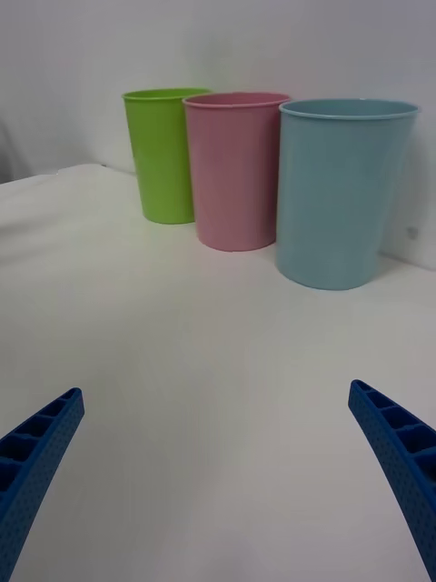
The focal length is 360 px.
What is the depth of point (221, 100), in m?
0.591
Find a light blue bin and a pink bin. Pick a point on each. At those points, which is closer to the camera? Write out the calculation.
Light blue bin: at (340, 199), depth ≈ 42.2 cm
Pink bin: at (234, 174), depth ≈ 52.2 cm
Compare the depths: 42.2 < 52.2
Closer: light blue bin
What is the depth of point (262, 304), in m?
0.474
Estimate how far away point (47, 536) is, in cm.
25.1
